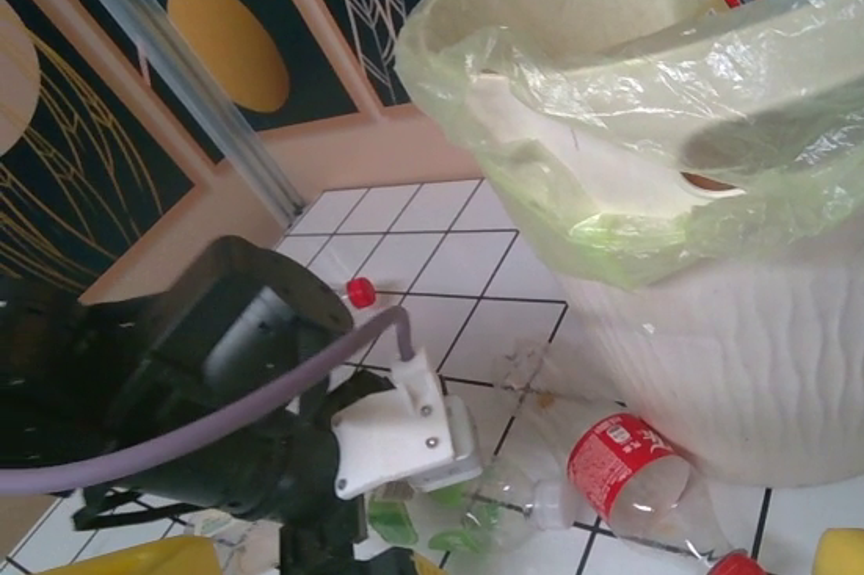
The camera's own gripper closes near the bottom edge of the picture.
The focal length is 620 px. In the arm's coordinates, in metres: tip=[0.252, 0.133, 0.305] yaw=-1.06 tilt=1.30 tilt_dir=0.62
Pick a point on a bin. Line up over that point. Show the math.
Bin: pixel (816, 348)
Spot straight below the gripper: below the image
Offset right in the image ≈ 0.089 m
Offset up in the image ≈ 0.150 m
Image right, in the arm's axes = (cos(yaw), sin(yaw)) = (cos(-1.06), sin(-1.06)) = (0.489, -0.872)
Image up, in the arm's axes = (-sin(yaw), cos(yaw)) = (0.872, 0.489)
Move = offset right × image right + offset up × image up = 0.089 × (0.489, -0.872) + 0.150 × (0.872, 0.489) = (0.174, -0.004) m
Goal = tip + move = (0.252, 0.133) + (0.174, -0.004) = (0.426, 0.129) m
Length of the move = √(0.174² + (-0.004)²) = 0.174 m
Lined up to begin with (within 0.02 m)? 0.174 ≥ 0.02, so no
